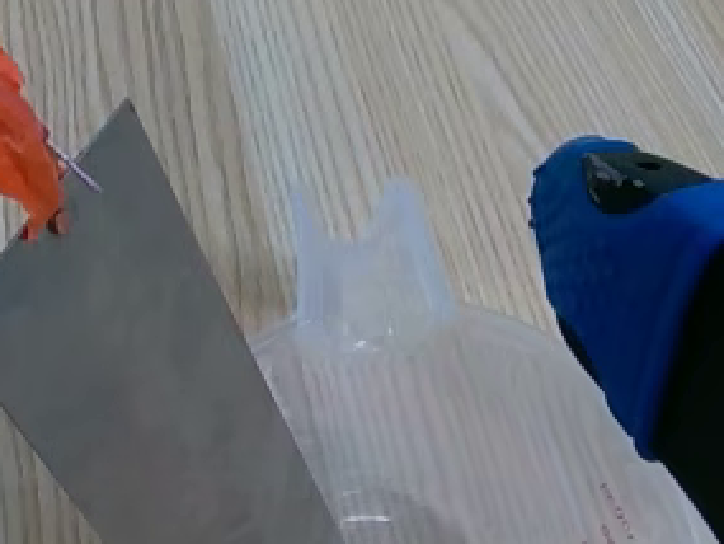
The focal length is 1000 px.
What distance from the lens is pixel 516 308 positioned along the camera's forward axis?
0.920ft

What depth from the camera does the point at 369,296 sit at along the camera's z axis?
0.278 metres

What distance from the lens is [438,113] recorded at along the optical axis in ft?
1.009

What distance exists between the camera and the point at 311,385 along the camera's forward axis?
26.7 centimetres

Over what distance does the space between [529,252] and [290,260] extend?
6.8cm

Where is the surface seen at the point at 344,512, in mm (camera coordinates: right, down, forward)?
(-5, 58, 253)

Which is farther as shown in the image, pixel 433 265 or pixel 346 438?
pixel 433 265

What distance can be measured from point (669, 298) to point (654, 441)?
0.018 meters

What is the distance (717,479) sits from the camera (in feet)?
0.321

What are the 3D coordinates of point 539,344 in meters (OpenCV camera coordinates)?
(0.047, 0.019, 0.276)

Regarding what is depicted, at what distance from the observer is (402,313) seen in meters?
0.276

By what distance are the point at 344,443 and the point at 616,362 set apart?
158 mm

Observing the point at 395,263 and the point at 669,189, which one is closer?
the point at 669,189

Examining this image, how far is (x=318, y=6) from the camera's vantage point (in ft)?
1.063

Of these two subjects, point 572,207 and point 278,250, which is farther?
point 278,250

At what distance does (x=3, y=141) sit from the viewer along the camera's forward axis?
11.5cm

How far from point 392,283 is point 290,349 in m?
0.034

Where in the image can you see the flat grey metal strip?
[174, 461]
